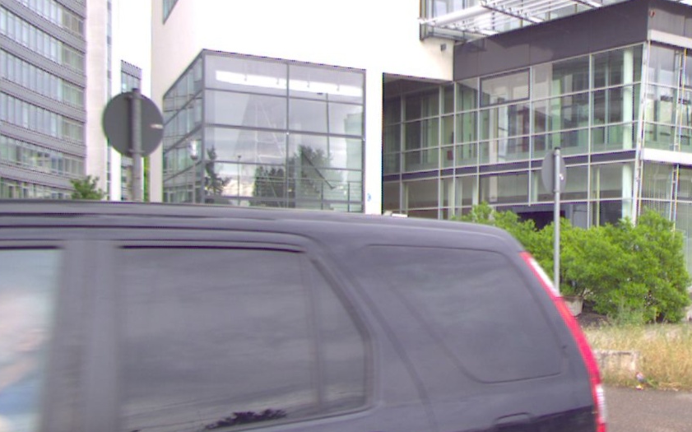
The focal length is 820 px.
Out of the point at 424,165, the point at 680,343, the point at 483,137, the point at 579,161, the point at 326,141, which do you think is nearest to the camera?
the point at 680,343

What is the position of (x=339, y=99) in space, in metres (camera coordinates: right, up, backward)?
(-0.13, 3.97, -29.91)

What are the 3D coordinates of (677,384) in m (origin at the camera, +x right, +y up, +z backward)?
(4.10, -2.00, -9.55)

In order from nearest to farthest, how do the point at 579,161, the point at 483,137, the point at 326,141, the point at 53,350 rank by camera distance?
the point at 53,350 < the point at 579,161 < the point at 483,137 < the point at 326,141

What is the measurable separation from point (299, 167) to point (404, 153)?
224 inches

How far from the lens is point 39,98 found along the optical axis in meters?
81.3

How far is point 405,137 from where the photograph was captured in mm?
37916

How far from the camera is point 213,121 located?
28449 mm

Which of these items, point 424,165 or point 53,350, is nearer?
point 53,350

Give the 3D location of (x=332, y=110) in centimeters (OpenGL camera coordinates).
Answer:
(-42, 394, -3278)

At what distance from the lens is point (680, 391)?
30.0 ft

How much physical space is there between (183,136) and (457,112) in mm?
10253

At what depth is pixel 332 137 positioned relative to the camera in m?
32.7

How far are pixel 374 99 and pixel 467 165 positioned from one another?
4.18 meters

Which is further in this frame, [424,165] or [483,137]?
[424,165]

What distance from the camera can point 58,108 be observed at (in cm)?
8499

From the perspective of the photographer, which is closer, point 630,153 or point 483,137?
point 630,153

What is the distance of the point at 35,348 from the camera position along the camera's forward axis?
7.12ft

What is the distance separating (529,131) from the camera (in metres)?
28.2

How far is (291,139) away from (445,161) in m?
7.72

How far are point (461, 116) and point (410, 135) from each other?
128 inches

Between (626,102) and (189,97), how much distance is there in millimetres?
15222

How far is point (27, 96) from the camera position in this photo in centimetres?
7882
